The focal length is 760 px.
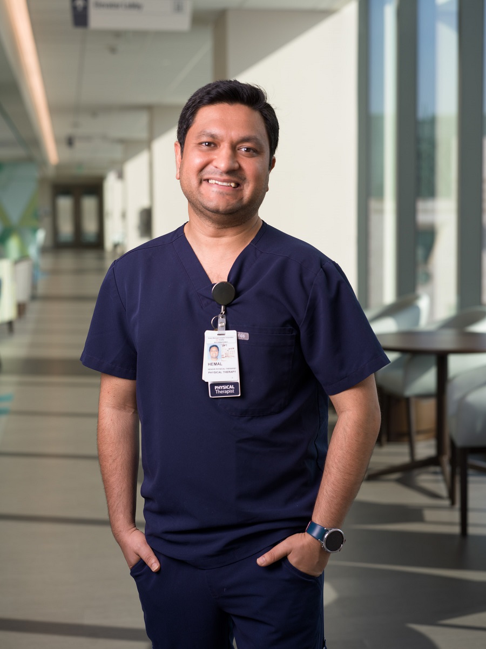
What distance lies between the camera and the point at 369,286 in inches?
316

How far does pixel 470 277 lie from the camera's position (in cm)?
570

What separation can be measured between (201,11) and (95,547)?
19.0ft

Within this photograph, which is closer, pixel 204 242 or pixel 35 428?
pixel 204 242

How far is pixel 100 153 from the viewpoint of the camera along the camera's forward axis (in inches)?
992

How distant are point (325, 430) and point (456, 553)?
2.24 meters

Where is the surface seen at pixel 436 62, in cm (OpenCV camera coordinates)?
(161, -217, 628)

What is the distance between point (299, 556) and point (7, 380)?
6824 millimetres

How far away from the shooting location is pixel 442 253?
20.9 ft

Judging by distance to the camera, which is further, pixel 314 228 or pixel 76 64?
pixel 76 64

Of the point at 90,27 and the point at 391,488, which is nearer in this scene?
the point at 391,488

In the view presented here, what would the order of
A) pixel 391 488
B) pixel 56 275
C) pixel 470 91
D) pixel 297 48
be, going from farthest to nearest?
pixel 56 275 → pixel 297 48 → pixel 470 91 → pixel 391 488

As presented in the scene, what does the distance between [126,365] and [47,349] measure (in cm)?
845

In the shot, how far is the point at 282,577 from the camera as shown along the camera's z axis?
1424 mm

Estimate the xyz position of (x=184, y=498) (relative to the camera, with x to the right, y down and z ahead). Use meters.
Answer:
(-0.11, 0.33, 1.46)

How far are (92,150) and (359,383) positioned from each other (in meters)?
23.4

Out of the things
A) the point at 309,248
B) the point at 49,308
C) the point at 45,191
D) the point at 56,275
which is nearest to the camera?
the point at 309,248

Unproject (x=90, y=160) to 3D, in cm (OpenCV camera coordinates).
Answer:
(-572, -615, 2850)

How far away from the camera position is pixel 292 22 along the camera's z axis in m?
7.61

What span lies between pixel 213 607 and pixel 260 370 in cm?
47

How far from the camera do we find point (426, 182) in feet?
21.6

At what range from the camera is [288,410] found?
1.43 meters

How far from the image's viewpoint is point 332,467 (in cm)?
145
